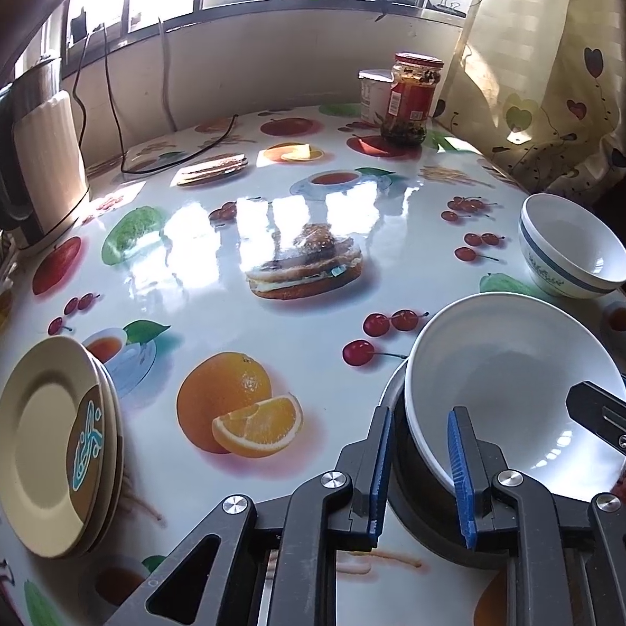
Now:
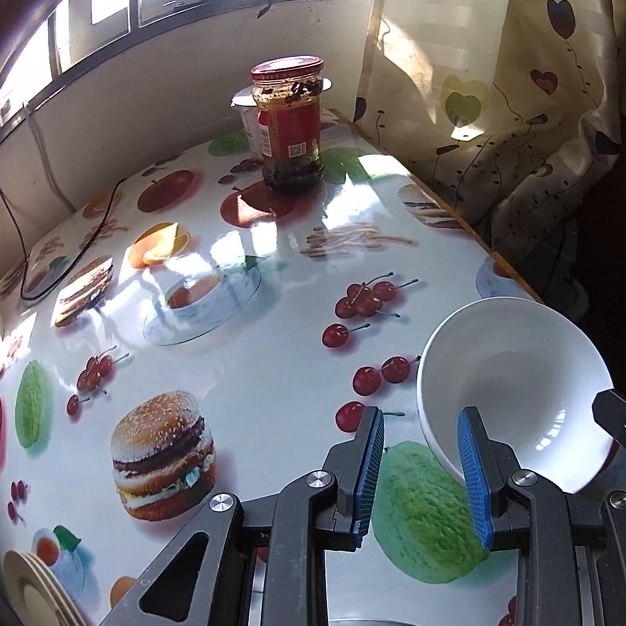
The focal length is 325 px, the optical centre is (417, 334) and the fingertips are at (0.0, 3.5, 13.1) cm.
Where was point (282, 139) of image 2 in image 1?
[408, 105]
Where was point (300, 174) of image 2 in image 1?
[413, 132]
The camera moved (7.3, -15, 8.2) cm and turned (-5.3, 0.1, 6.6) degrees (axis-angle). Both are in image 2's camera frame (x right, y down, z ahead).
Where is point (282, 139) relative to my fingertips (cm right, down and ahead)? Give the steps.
In image 1: (408, 105)
Lens distortion: too large to triangulate
Depth ~ 23.2 cm
Right of the camera ~ -12.0 cm
Down from the camera ~ -17.3 cm
From the fingertips = (right, down, depth) - fingertips = (-12.0, -17.3, 23.2) - (0.0, 3.5, 13.1) = (-12.0, -20.8, 10.1) cm
Between the fingers? no
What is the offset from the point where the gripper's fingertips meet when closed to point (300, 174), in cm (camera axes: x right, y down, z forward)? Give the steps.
In image 1: (413, 132)
Lens distortion: too large to triangulate
Depth ~ 27.2 cm
Right of the camera ~ -11.3 cm
Down from the camera ~ -15.5 cm
From the fingertips = (right, down, depth) - fingertips = (-11.3, -15.5, 27.2) - (0.0, 3.5, 13.1) = (-11.3, -19.0, 14.1) cm
Between the fingers? no
